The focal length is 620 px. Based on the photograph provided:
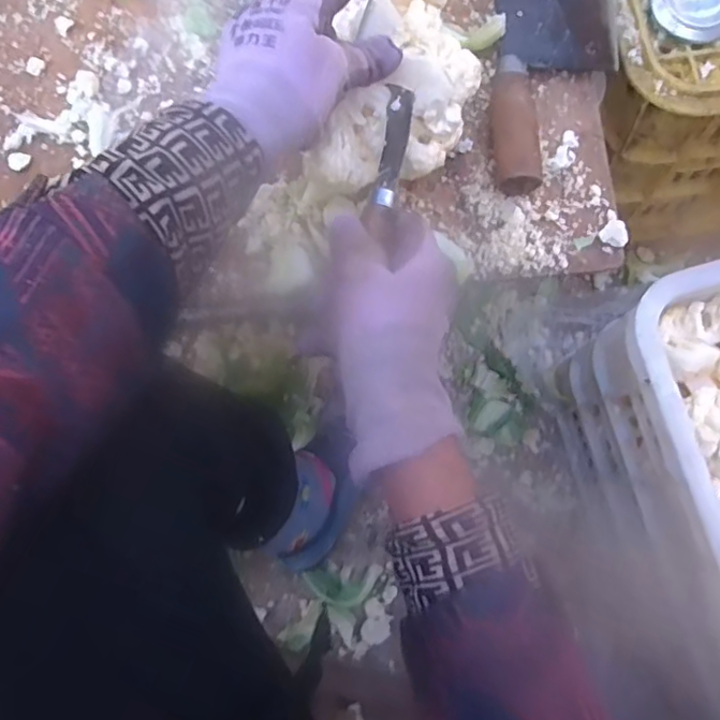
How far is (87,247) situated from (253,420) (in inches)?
9.31

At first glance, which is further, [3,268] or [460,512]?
[460,512]

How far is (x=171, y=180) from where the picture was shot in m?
0.268

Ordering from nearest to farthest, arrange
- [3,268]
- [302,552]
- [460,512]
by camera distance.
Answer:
[3,268] → [460,512] → [302,552]

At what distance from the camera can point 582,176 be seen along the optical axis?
0.420 metres

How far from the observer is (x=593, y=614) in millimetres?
632

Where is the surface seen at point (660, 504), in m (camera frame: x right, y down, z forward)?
(0.228, 0.109, 0.465)

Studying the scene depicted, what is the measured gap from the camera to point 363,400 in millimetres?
279

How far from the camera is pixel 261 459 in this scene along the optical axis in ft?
1.629

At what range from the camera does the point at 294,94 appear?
0.962 ft

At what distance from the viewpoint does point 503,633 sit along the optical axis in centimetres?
26.0

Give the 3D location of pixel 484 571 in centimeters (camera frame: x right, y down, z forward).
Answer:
(5.4, 9.0, 26.9)

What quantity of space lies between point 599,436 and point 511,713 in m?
0.360

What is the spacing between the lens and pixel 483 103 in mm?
433

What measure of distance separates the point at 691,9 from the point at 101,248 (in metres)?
0.441

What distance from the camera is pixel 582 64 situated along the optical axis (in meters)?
0.423

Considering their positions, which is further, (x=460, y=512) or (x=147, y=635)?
(x=147, y=635)

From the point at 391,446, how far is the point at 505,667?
0.099m

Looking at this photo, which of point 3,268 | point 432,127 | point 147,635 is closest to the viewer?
point 3,268

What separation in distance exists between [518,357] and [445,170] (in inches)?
12.25

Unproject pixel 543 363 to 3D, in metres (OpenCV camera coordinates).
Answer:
(0.205, 0.003, 0.680)

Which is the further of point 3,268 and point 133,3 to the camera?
point 133,3

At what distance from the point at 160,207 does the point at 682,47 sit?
40.3 centimetres
